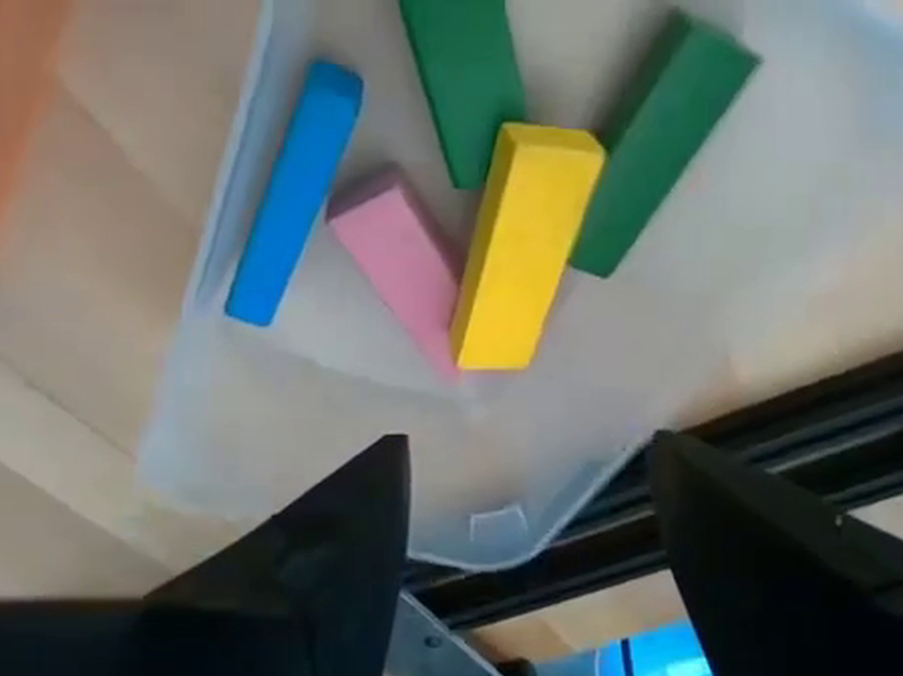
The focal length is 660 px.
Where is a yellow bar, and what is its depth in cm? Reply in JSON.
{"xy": [521, 240], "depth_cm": 18.3}
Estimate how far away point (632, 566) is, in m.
0.325
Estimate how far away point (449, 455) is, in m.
0.276
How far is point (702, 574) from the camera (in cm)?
8.7
